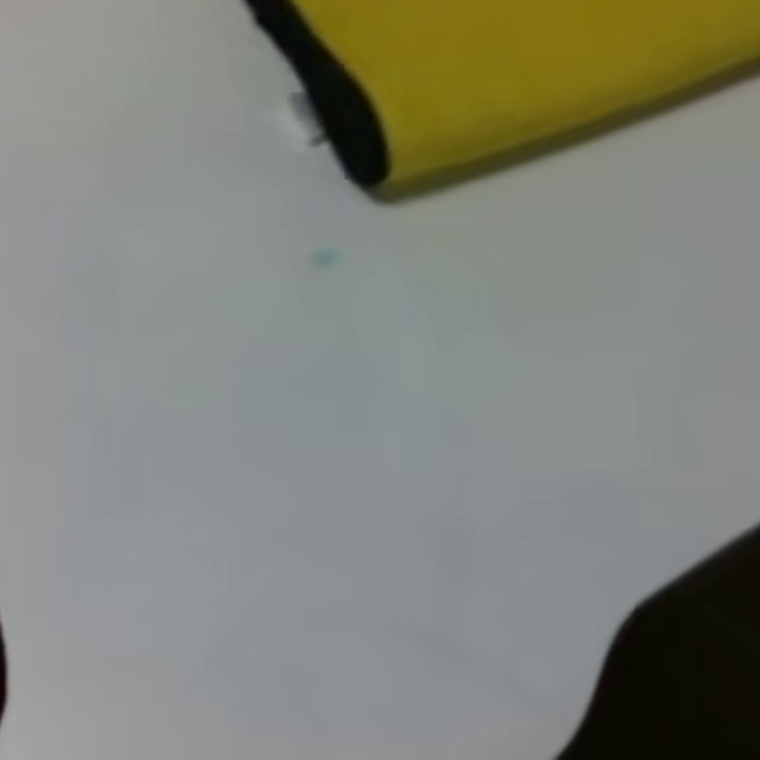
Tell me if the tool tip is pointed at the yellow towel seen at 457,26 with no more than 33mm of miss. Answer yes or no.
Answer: Yes.
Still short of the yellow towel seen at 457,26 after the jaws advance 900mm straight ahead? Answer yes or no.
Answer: No.
